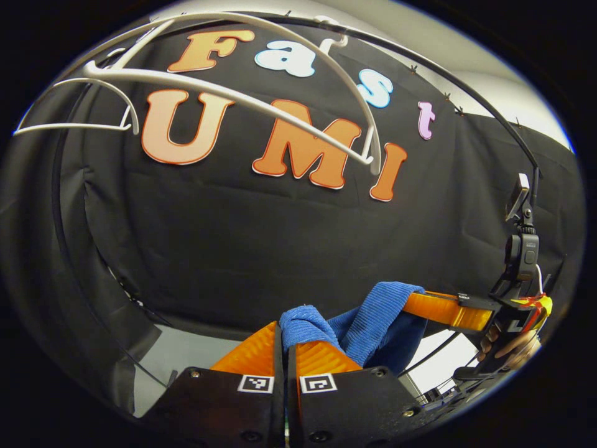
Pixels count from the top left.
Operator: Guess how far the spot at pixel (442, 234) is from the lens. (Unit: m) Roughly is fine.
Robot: Approximately 1.08 m.
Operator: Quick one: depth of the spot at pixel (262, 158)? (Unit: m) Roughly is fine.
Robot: Its depth is about 0.62 m.
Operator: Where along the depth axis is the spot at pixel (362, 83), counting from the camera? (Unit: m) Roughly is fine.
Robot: Roughly 0.59 m from the viewpoint.
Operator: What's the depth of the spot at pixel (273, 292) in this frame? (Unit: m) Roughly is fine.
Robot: Depth: 0.88 m.
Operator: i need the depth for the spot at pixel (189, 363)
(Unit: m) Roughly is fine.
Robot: 0.65 m, roughly.
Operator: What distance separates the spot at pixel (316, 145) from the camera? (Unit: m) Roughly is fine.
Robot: I'd estimate 0.65 m.
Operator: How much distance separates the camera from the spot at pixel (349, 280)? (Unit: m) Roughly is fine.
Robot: Approximately 0.99 m.
